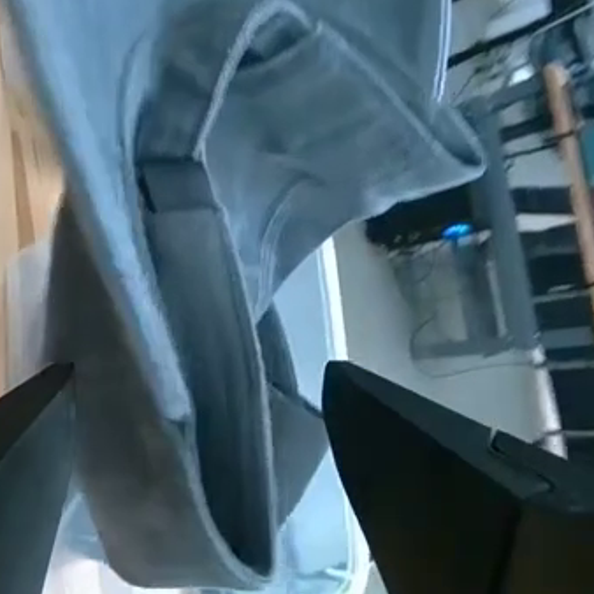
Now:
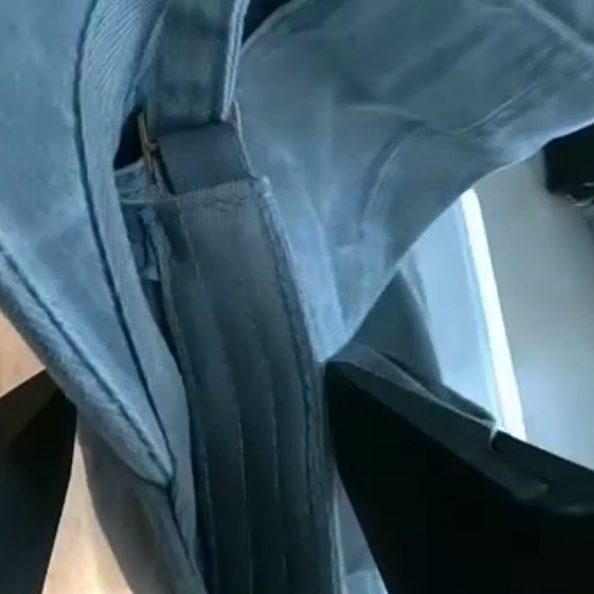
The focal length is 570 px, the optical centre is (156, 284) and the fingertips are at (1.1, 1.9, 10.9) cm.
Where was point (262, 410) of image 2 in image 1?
[216, 388]
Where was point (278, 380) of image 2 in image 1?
[228, 367]
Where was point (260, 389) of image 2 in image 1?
[216, 374]
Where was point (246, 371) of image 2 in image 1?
[206, 361]
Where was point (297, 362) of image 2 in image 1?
[244, 352]
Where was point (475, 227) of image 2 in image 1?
[330, 264]
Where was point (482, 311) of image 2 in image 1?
[331, 337]
